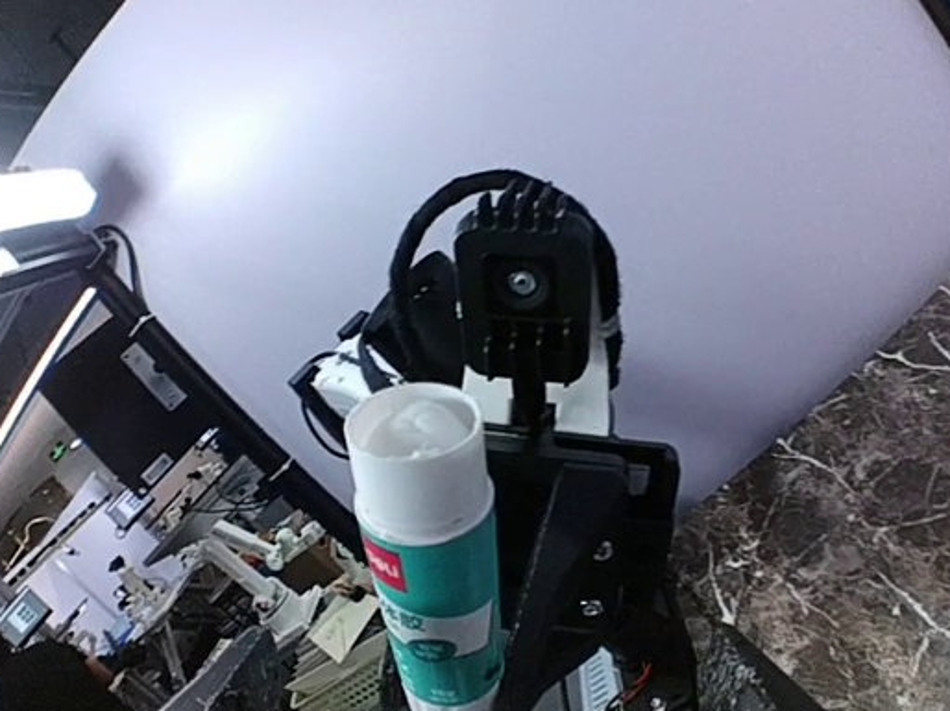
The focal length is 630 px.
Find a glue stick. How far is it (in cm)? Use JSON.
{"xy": [416, 433], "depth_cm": 9.9}
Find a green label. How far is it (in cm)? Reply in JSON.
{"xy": [437, 590], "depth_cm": 10.4}
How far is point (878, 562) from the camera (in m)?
0.45
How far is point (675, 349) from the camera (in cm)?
70.6
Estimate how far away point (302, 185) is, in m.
0.67
